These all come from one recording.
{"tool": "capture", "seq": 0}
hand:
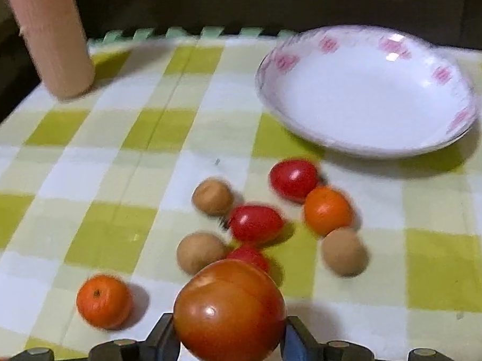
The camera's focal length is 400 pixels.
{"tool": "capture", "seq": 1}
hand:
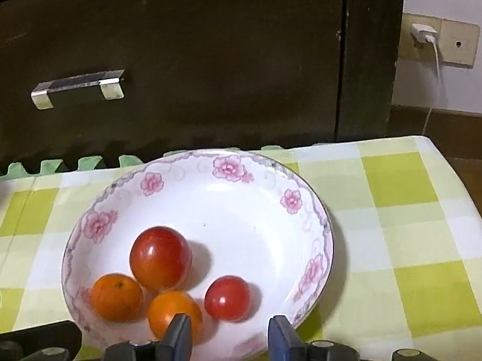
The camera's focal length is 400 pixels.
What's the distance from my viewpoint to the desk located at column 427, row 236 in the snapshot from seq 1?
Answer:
275 mm
